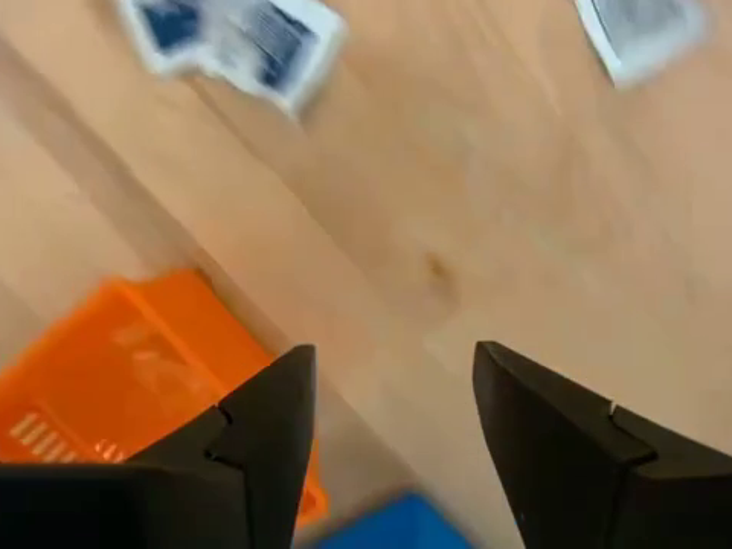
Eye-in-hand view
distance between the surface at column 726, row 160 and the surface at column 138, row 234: 22.6 centimetres
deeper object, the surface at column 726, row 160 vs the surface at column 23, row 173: The surface at column 23, row 173
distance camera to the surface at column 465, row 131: 18.1 centimetres
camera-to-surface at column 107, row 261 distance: 21.7 centimetres
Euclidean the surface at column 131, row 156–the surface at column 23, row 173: 5.3 centimetres
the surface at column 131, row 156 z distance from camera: 19.8 centimetres
